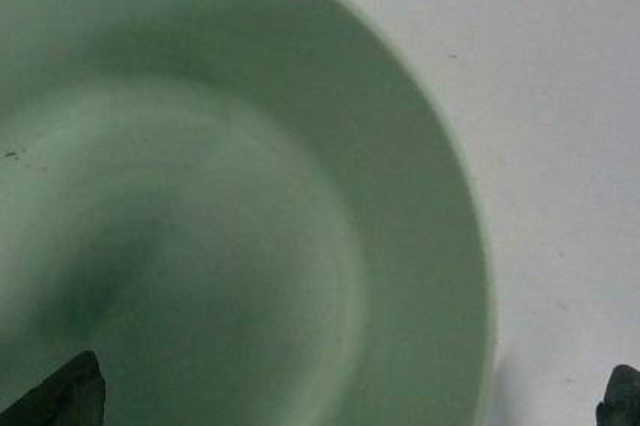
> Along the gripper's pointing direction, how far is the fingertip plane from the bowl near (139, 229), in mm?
37 mm
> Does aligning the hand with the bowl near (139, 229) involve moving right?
no
